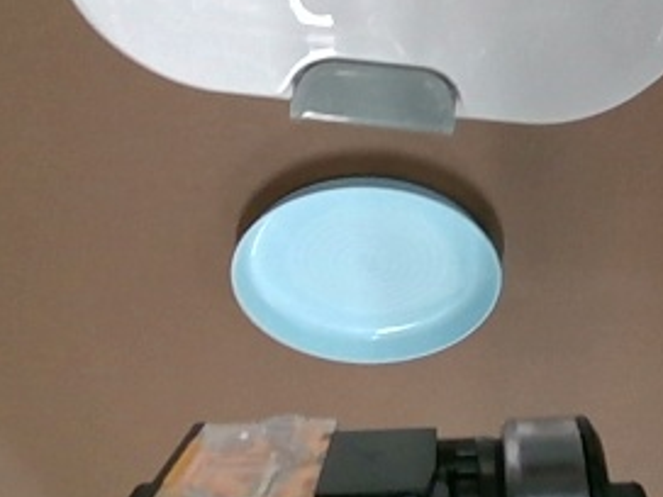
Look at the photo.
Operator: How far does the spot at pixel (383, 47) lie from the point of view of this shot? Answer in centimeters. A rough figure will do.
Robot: Close to 35 cm.
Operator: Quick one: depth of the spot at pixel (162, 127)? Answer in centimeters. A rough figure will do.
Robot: The camera is 60 cm from the spot at pixel (162, 127).
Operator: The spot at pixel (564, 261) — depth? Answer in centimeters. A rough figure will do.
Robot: 67 cm from the camera.
